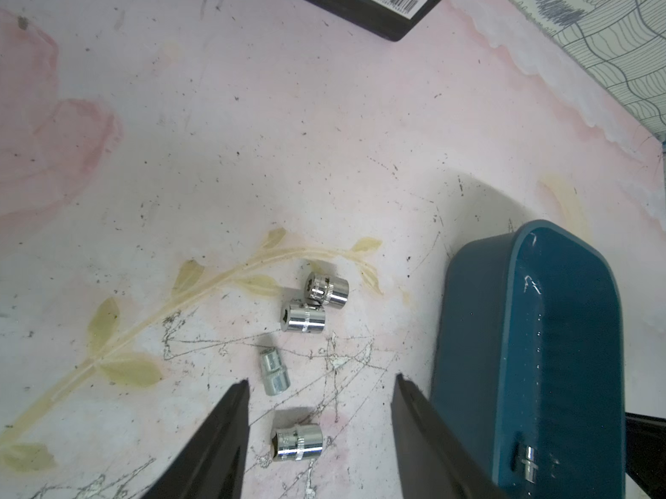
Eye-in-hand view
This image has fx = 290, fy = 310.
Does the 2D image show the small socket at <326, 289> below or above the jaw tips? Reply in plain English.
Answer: In the 2D image, the small socket at <326, 289> is above the jaw tips.
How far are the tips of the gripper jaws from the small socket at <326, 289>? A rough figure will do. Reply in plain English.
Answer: Straight-line range from the fingertips to the small socket at <326, 289>: 9 centimeters.
